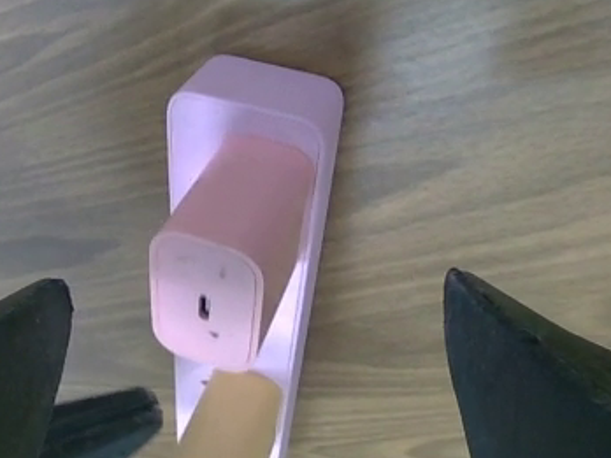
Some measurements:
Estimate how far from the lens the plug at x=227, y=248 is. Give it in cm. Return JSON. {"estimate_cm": 15}
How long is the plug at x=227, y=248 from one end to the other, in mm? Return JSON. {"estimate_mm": 58}
